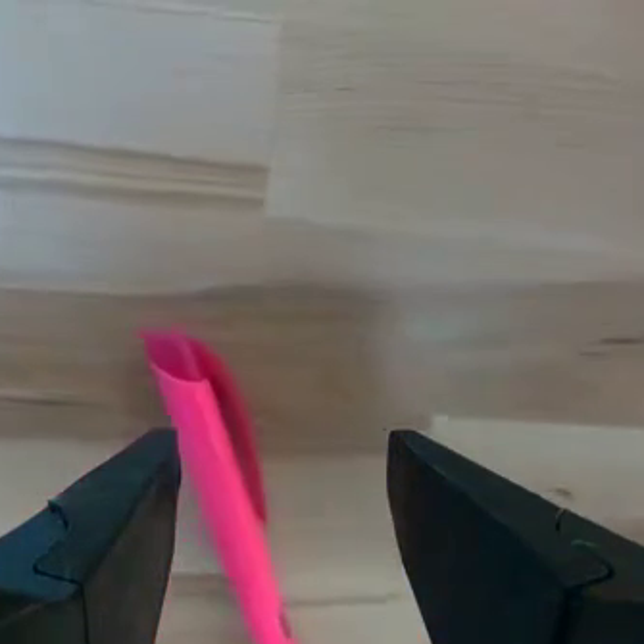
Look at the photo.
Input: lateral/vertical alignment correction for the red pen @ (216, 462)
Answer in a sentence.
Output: Adjust 15 millimetres to the left and 17 millimetres down.
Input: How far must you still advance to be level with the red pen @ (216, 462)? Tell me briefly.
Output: Approx. 30 millimetres.
